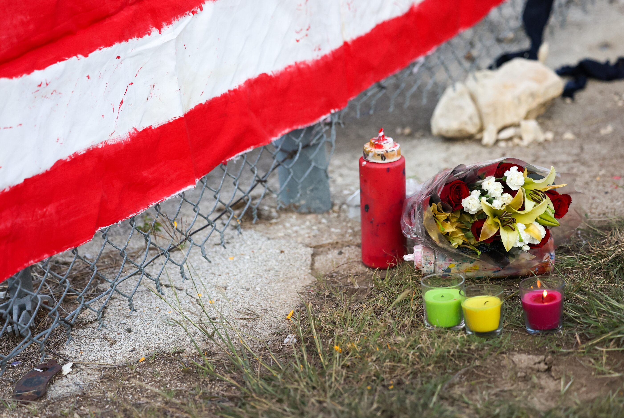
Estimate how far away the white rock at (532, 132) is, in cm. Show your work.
Edge pixels: (527, 119), (527, 145)
Physical span ≈ 3.7 cm
Apparent span = 145 - 119 = 26 px
Focal length ≈ 2230 px
Distance = focal length * physical span / apparent span = 2230 * 3.7 / 26 = 317.3 cm
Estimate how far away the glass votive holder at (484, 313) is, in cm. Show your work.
Edge pixels: (482, 283), (482, 336)
Physical span ≈ 6.1 cm
Apparent span = 336 - 283 = 53 px
Distance = focal length * physical span / apparent span = 2230 * 6.1 / 53 = 256.7 cm
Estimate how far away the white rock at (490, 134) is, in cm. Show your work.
Edge pixels: (491, 123), (488, 146)
Physical span ≈ 3.4 cm
Apparent span = sqrt((491 - 488)^2 + (146 - 123)^2) = 23 px
Distance = focal length * physical span / apparent span = 2230 * 3.4 / 23 = 329.7 cm
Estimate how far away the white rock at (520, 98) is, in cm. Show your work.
Edge pixels: (478, 109), (559, 76)
Physical span ≈ 12.9 cm
Apparent span = sqrt((559 - 478)^2 + (109 - 76)^2) = 87 px
Distance = focal length * physical span / apparent span = 2230 * 12.9 / 87 = 330.7 cm
